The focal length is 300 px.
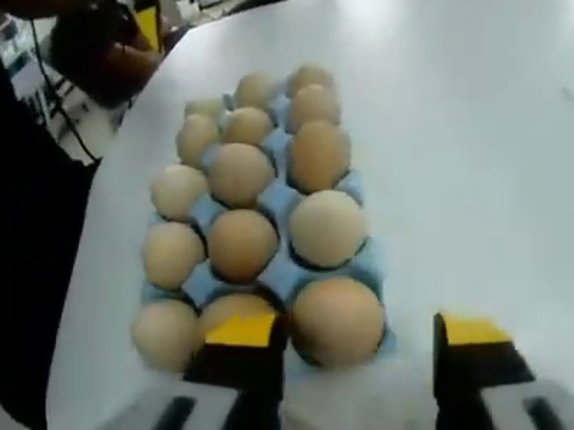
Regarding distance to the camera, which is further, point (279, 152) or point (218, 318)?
point (279, 152)

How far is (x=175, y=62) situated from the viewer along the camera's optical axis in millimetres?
473

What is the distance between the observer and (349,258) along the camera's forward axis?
0.476 ft

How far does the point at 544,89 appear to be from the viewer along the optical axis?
202 millimetres

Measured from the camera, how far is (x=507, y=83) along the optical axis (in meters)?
0.22

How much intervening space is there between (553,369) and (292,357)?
138 millimetres

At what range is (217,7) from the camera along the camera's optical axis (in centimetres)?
354.1

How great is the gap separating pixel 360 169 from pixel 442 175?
0.06m

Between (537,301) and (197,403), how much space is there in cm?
17.0

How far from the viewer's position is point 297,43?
37.1cm

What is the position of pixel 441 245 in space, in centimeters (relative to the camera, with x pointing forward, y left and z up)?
(16.2, -9.0, -2.0)

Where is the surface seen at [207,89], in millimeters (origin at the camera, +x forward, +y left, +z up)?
(357, 109, 155)

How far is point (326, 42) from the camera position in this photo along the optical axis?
35.1 cm

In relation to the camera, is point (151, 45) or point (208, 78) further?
point (208, 78)

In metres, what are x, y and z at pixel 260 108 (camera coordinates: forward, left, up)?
(0.233, 0.024, 0.085)

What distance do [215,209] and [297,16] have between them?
0.44 metres

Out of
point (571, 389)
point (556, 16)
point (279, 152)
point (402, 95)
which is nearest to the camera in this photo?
point (571, 389)

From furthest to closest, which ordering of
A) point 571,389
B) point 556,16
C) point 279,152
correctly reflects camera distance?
point 556,16, point 279,152, point 571,389

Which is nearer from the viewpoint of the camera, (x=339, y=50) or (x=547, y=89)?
(x=547, y=89)

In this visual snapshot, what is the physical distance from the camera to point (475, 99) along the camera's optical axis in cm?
21.9

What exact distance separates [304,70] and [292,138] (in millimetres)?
74

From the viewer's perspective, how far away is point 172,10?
3.15 m

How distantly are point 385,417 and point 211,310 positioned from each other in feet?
0.30
